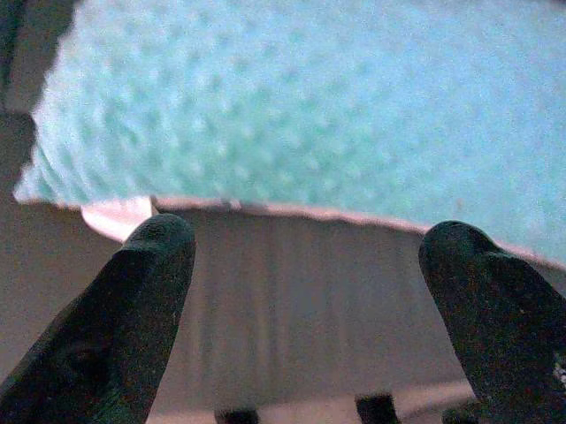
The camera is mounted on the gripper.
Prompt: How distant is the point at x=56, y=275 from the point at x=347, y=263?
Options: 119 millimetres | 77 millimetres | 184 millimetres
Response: 184 millimetres

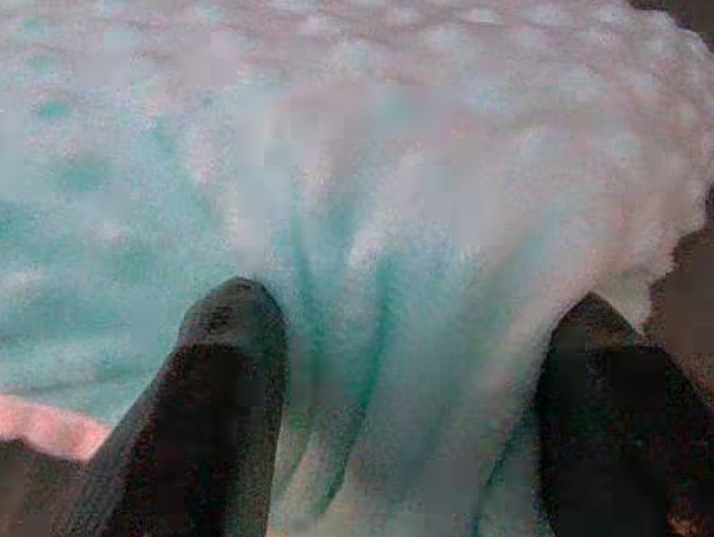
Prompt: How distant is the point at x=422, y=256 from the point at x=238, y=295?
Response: 25 millimetres

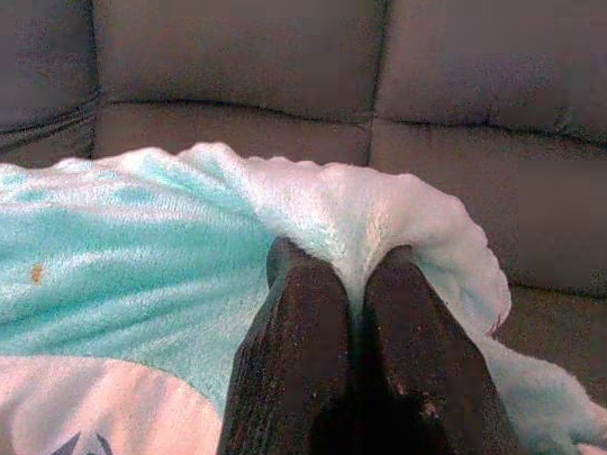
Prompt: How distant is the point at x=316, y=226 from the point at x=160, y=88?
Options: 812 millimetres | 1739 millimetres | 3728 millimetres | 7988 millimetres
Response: 812 millimetres

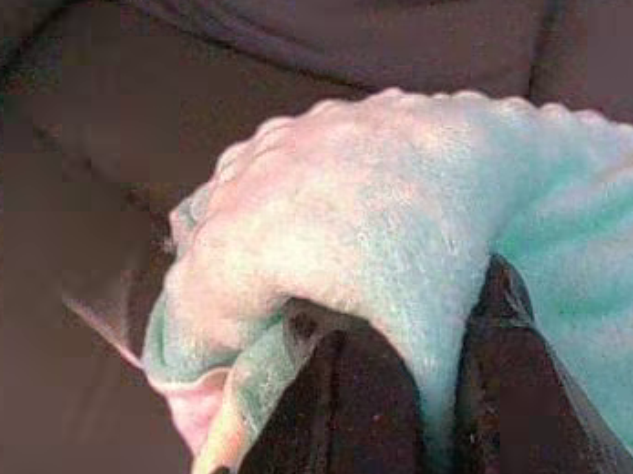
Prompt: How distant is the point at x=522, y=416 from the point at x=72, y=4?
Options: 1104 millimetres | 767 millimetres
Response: 767 millimetres

